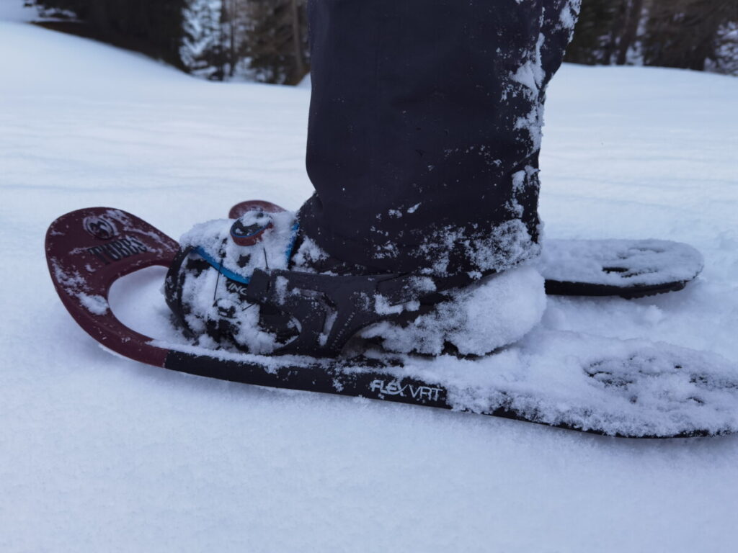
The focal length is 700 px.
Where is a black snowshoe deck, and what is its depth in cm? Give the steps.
Location: (449, 383)
Endpoints: (51, 275), (733, 420)
Apparent size = sqrt((733 - 51)^2 + (420 - 275)^2) = 697 px
Physical size ≈ 53.1 cm
Depth = focal length * physical size / apparent size = 700 * 53.1 / 697 = 53.3 cm
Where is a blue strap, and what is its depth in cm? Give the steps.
Location: (240, 276)
Endpoints: (212, 268), (297, 239)
Apparent size = sqrt((297 - 212)^2 + (268 - 239)^2) = 90 px
Physical size ≈ 7.5 cm
Depth = focal length * physical size / apparent size = 700 * 7.5 / 90 = 58.3 cm
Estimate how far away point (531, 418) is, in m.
0.50
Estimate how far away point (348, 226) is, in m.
0.54
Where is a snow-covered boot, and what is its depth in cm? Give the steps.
Location: (331, 296)
Endpoints: (168, 275), (537, 319)
Apparent size = sqrt((537 - 168)^2 + (319 - 275)^2) = 372 px
Physical size ≈ 29.5 cm
Depth = focal length * physical size / apparent size = 700 * 29.5 / 372 = 55.5 cm
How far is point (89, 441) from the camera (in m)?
0.49
